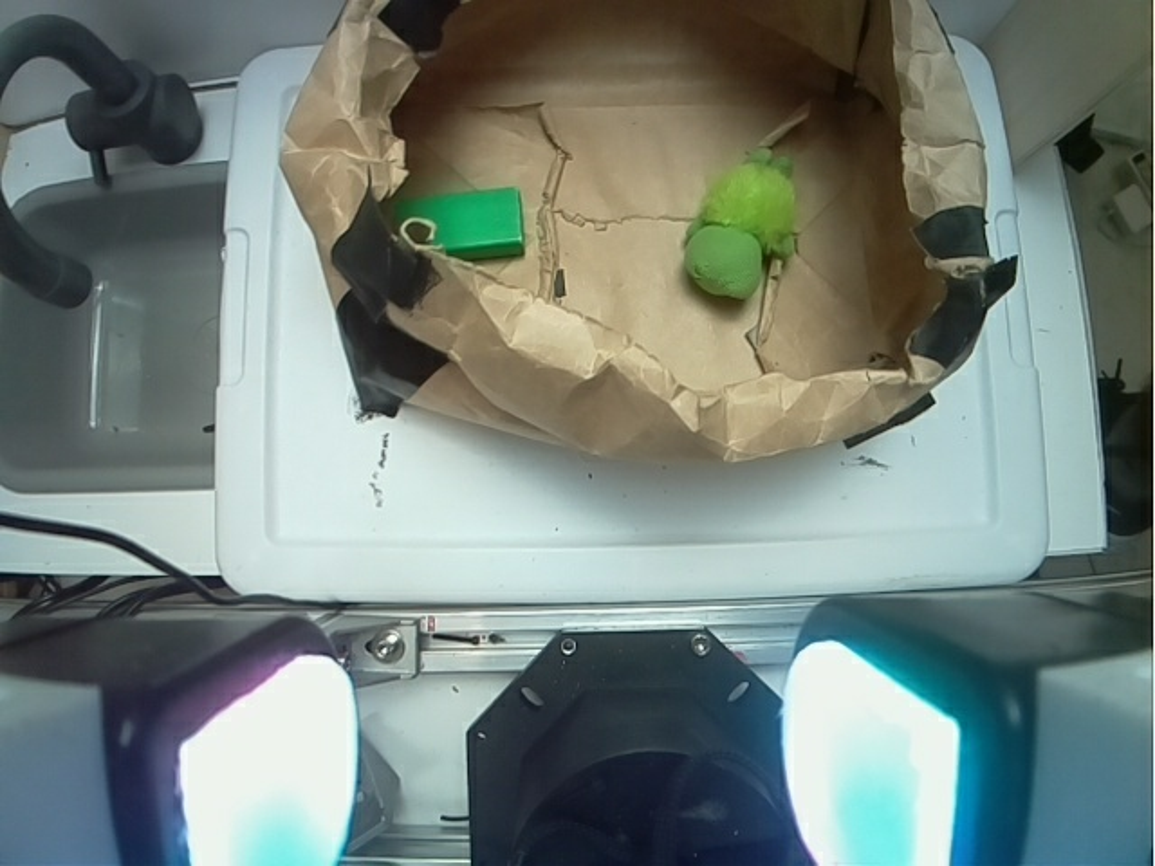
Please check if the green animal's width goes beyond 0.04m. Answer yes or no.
Yes
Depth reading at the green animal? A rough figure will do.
The picture puts the green animal at a depth of 0.27m.
